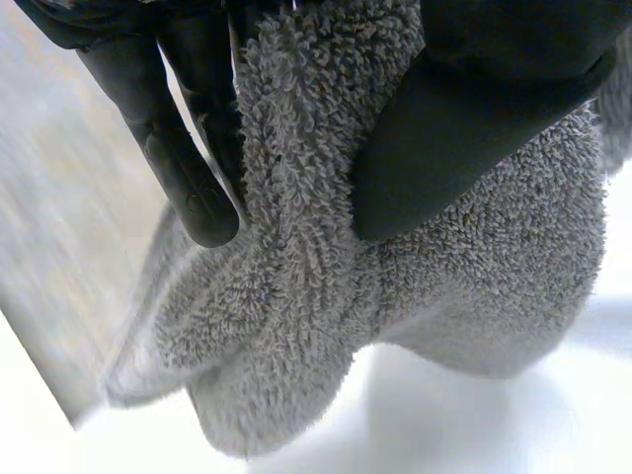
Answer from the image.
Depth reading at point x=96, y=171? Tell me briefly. Depth: 24.8 in.
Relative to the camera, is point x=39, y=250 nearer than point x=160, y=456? no
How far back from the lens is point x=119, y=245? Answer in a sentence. I'd estimate 25.6 in.
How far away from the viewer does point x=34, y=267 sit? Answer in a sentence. Its depth is about 24.6 in.
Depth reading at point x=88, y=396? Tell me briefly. Estimated at 26.1 in.
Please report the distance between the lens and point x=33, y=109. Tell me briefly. Roughly 23.7 in.
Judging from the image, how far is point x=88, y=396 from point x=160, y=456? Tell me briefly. About 12.6 in, straight-line.
